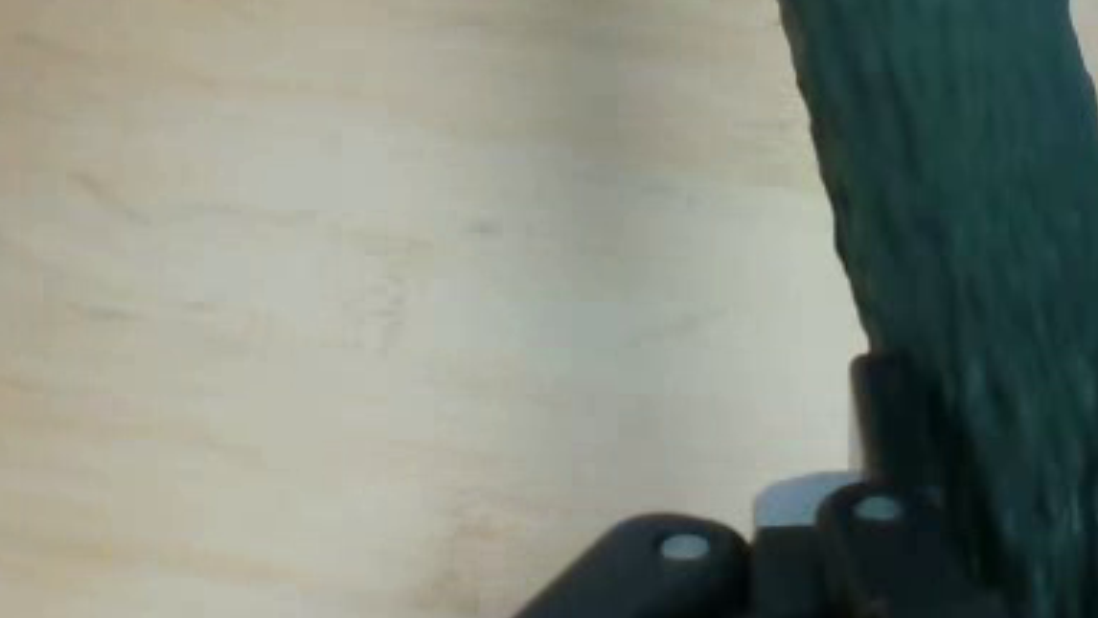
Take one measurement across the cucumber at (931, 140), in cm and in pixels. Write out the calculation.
Actual size ≈ 3.2 cm
Edge pixels: (819, 167), (1096, 101)
Size in pixels = √((1096 − 819)² + (167 − 101)²) = 285 px
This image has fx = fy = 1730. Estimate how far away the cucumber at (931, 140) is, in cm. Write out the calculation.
Depth = focal length × actual size / size in pixels = 1730 × 3.2 / 285 = 19.4 cm
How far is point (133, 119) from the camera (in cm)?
36.8
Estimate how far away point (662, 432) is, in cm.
34.7
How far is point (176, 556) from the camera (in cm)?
33.8
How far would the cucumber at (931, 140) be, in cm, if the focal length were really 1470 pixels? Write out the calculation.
Depth = focal length × actual size / size in pixels = 1470 × 3.2 / 285 = 16.5 cm
